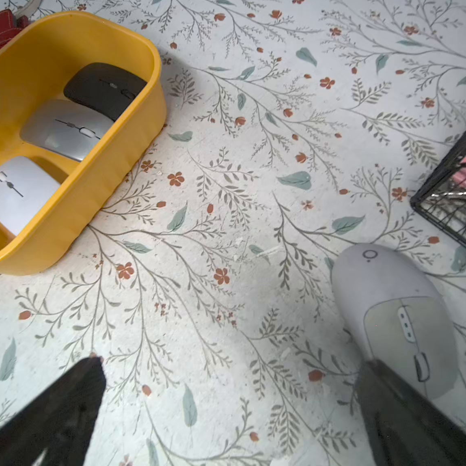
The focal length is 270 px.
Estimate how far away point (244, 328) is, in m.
0.22
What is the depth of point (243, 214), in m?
0.26
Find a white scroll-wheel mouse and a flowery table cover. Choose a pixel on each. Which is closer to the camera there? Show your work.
White scroll-wheel mouse: pixel (389, 300), depth ~ 18.9 cm
Flowery table cover: pixel (327, 83), depth ~ 31.1 cm
Compare the depths: 18.9 < 31.1
Closer: white scroll-wheel mouse
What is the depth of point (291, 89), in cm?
31.1
